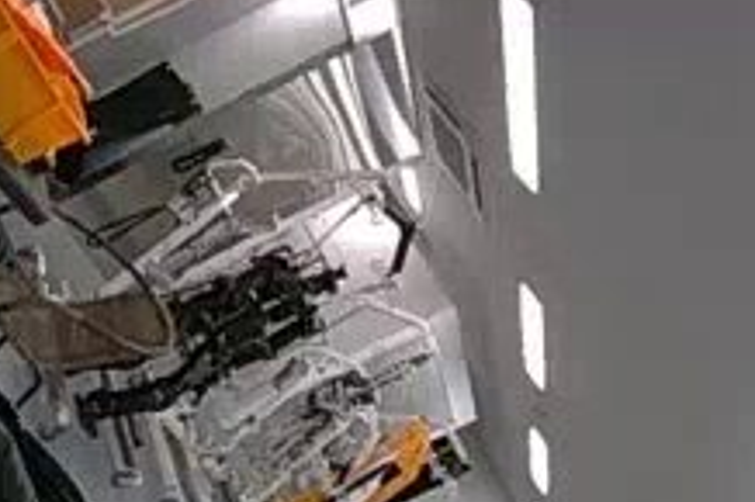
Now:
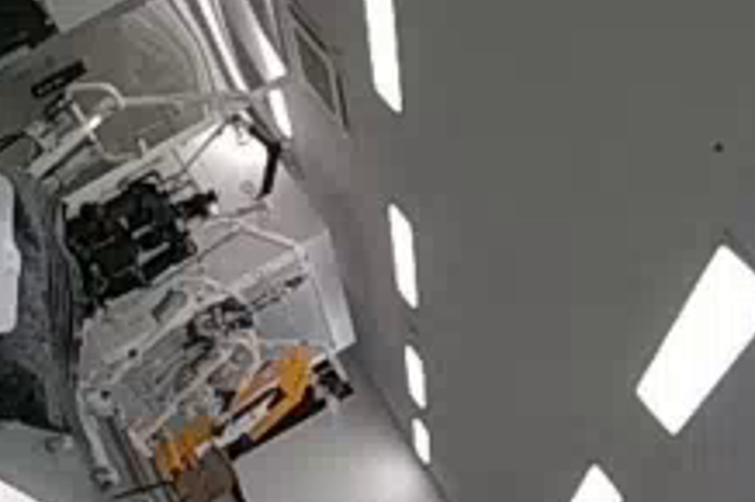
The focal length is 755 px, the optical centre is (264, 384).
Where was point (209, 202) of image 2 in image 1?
[338, 278]
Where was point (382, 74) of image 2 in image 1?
[521, 159]
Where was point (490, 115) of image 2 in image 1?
[636, 199]
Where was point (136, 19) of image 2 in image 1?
[275, 100]
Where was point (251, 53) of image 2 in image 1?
[385, 134]
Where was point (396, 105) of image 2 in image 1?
[534, 186]
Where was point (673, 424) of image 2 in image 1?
out of view
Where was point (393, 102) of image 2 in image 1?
[531, 183]
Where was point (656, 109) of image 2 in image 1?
out of view
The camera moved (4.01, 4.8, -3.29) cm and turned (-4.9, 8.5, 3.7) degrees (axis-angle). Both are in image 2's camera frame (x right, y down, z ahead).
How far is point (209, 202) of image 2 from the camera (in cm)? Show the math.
In image 1: (338, 278)
Lens distortion: small
Without the rotation = (338, 278) rotated by (4.9, -8.5, -3.7) degrees = (217, 211)
Disparity in y = 211 - 202 = 9 px, too small to triangulate
Estimated depth ≈ 330.8 cm
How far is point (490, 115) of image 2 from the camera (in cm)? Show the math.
In image 1: (636, 199)
Lens distortion: small
Without the rotation = (636, 199) rotated by (4.9, -8.5, -3.7) degrees = (499, 122)
Disparity in x = 499 - 490 = 9 px, too small to triangulate
Estimated depth ≈ 358.7 cm
